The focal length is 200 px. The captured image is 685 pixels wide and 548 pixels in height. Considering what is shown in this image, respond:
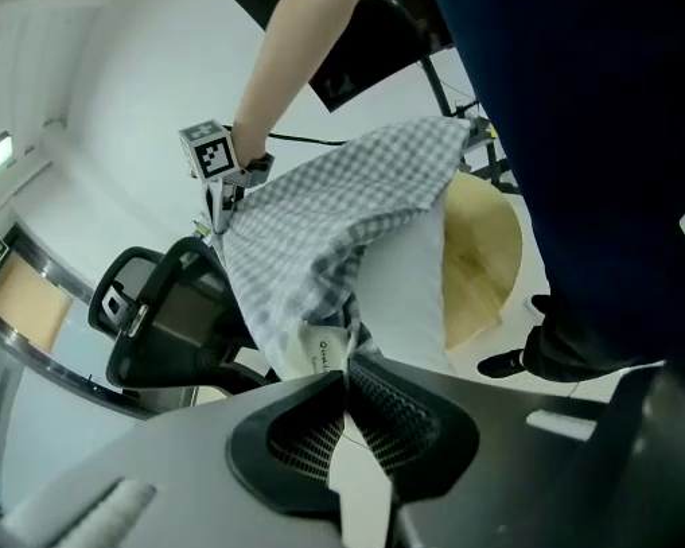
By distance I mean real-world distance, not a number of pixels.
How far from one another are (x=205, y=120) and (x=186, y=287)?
121.6 cm

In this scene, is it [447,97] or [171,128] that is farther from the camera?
[171,128]

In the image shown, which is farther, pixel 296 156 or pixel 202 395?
pixel 202 395

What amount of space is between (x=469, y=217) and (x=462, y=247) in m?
0.084

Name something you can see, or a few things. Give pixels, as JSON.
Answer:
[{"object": "white pillow", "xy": [416, 279]}]

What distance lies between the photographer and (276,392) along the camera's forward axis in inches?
3.09

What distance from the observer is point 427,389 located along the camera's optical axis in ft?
0.225

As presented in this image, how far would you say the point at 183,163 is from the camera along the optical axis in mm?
1188

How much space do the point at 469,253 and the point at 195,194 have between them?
1909 mm

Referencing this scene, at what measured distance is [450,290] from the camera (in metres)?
0.352

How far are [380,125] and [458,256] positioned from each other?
3.599 feet

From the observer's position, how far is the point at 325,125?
1055mm

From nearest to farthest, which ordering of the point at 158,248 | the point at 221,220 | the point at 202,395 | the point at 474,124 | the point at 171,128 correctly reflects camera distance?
the point at 221,220 → the point at 474,124 → the point at 171,128 → the point at 158,248 → the point at 202,395

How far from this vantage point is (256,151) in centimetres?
30.6

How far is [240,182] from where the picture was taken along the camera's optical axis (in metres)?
0.305

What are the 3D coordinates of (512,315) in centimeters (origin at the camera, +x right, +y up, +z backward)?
(84.4, -22.0, -83.8)

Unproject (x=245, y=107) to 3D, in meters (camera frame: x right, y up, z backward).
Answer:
(-0.153, 0.259, -0.242)

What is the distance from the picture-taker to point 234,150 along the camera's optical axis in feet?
0.894
